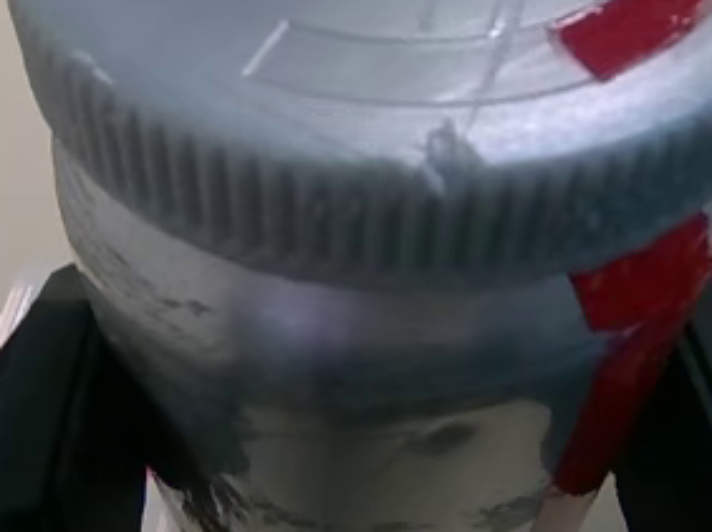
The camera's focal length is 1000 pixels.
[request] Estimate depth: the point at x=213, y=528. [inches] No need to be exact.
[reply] 4 in
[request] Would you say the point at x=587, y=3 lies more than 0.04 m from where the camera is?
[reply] Yes
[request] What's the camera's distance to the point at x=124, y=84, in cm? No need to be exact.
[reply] 6 cm
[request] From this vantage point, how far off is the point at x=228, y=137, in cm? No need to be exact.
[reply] 6 cm
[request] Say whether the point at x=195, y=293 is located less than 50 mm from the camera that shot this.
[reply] No
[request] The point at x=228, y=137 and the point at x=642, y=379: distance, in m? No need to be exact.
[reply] 0.04 m
